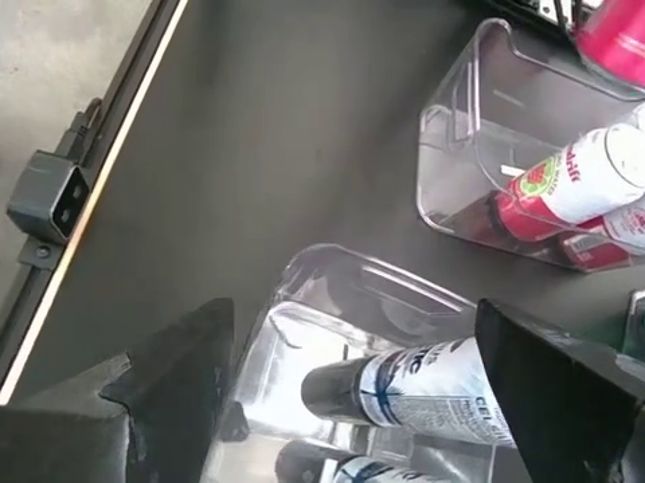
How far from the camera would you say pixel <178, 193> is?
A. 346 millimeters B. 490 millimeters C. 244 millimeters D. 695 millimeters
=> A. 346 millimeters
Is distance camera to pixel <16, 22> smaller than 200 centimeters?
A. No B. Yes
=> B. Yes
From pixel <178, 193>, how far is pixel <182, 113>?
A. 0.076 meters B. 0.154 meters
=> A. 0.076 meters
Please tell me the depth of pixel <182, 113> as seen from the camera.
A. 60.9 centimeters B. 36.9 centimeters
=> B. 36.9 centimeters
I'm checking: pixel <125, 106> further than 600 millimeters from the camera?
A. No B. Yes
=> A. No
